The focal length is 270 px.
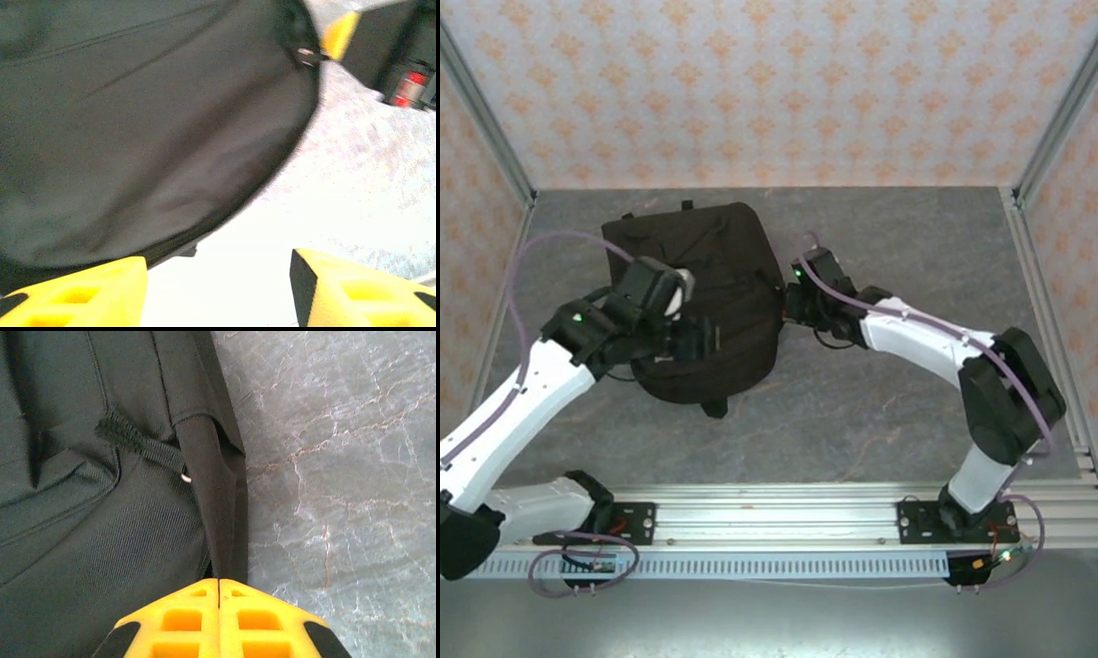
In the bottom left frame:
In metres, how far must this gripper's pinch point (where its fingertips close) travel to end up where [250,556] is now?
0.107

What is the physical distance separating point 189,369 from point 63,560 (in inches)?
4.91

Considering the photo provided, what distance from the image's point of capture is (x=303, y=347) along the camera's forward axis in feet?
0.669

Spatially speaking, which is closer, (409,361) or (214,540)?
(214,540)

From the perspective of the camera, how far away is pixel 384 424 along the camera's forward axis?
17.2 cm

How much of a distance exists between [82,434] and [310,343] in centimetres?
17.6

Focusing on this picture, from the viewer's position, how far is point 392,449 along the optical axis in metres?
0.168

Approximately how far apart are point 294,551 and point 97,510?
129 millimetres

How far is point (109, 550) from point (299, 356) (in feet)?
0.631

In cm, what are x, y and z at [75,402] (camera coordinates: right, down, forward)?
(-8.7, -5.4, 15.7)

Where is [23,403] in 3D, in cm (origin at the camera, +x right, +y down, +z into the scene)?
(-11.8, -5.3, 15.8)

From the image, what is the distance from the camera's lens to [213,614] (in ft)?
0.223

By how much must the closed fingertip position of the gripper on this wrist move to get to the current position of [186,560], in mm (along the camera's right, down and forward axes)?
(-18, 0, 43)

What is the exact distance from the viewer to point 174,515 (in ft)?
0.441

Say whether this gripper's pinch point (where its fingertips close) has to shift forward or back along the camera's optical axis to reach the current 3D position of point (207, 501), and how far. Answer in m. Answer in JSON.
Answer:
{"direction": "forward", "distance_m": 0.030}

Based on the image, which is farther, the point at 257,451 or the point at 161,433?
the point at 257,451

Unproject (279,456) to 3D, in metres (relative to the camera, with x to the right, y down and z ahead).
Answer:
(0.044, -0.027, 0.200)

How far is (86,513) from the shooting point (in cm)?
14.9

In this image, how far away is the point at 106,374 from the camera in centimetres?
15.7

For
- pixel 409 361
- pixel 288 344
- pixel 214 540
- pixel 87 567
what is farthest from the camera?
pixel 288 344

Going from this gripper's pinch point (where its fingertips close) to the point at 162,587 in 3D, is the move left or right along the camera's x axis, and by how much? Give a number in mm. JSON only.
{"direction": "left", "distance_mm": 31}

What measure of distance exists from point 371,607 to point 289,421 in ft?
0.443

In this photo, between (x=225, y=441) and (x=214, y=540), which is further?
(x=225, y=441)

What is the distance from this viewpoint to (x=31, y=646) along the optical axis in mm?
163

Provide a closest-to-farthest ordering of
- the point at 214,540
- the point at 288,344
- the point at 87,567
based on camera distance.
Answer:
the point at 214,540
the point at 87,567
the point at 288,344

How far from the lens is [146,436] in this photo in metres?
0.134

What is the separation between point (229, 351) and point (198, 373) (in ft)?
0.368
